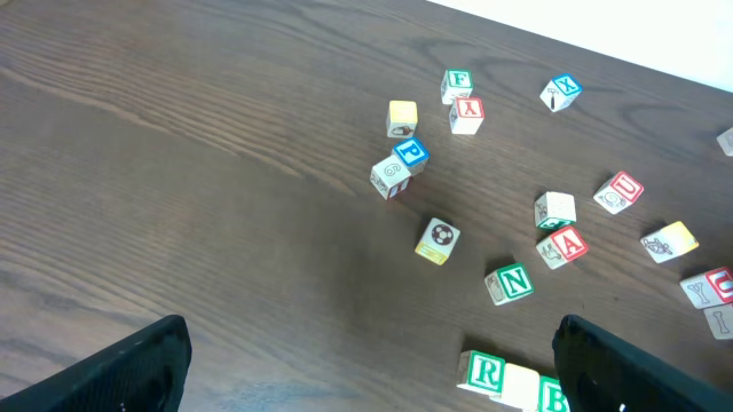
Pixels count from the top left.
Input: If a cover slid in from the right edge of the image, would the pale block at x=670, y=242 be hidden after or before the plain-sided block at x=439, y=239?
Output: before
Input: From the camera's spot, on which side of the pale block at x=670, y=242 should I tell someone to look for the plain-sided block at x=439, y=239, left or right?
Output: left
